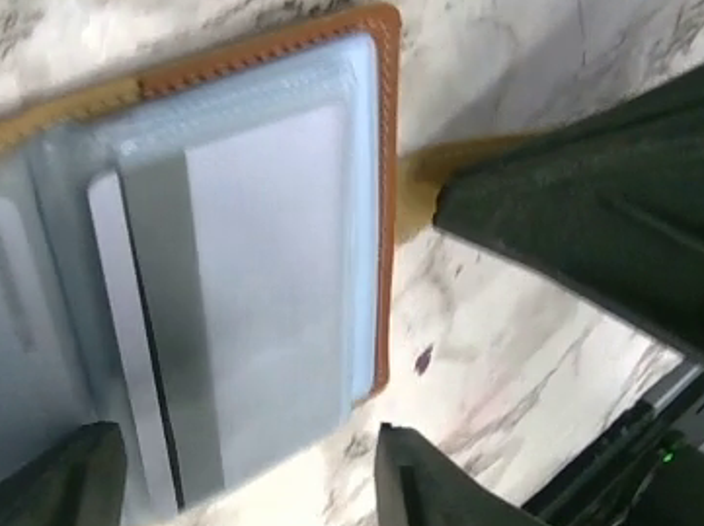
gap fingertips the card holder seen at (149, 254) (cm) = 4.1
